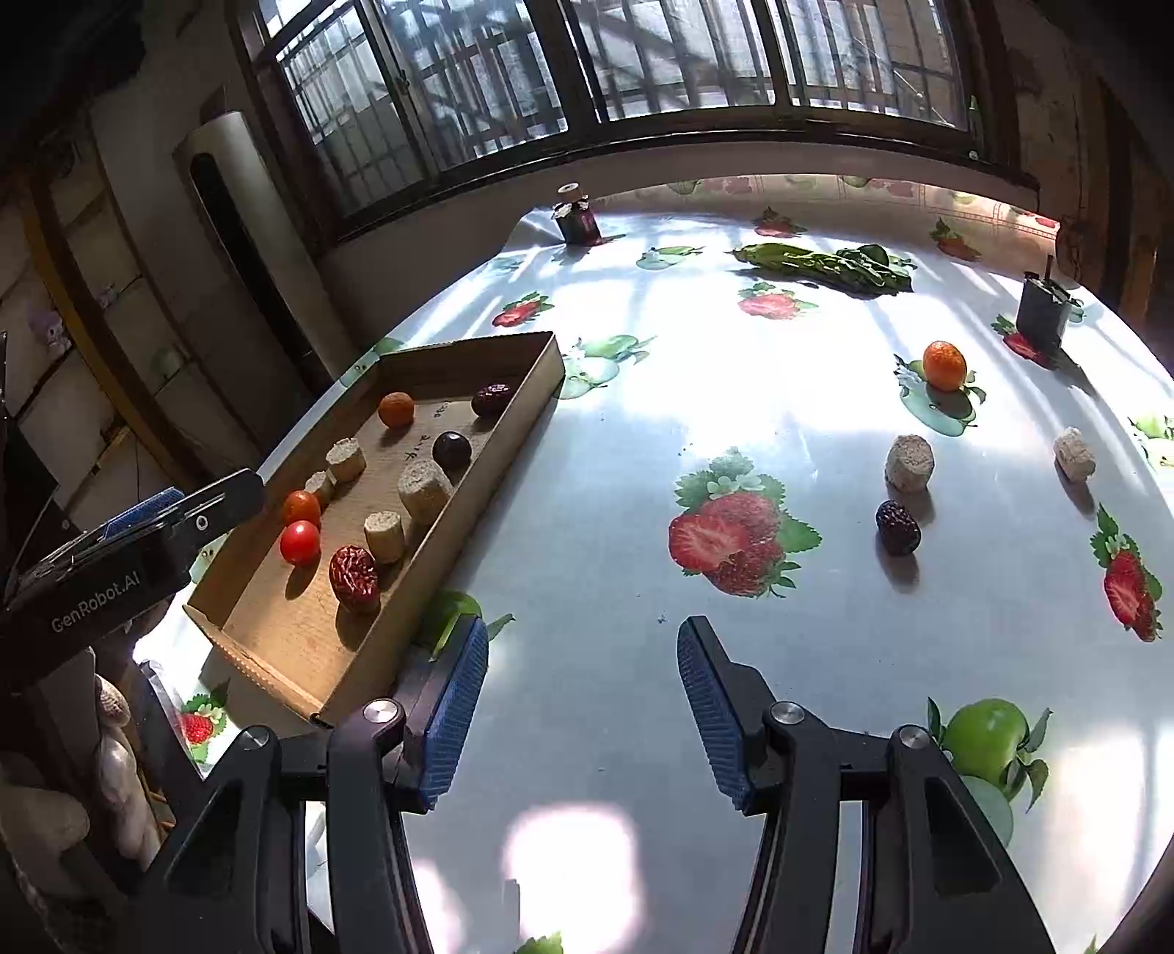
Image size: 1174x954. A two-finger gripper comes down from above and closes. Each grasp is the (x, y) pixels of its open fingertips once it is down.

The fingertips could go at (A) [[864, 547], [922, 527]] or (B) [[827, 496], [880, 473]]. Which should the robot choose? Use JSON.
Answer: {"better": "A", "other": "misses"}

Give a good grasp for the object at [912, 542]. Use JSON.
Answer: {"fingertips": [[864, 549], [919, 522]]}

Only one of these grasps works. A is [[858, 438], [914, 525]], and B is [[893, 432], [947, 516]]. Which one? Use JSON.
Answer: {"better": "B", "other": "slips"}

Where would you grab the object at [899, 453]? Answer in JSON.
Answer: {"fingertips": [[869, 456], [946, 491]]}

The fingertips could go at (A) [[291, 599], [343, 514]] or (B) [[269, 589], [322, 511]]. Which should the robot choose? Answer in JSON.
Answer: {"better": "A", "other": "slips"}

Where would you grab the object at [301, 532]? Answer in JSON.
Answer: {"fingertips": [[289, 568], [332, 539]]}

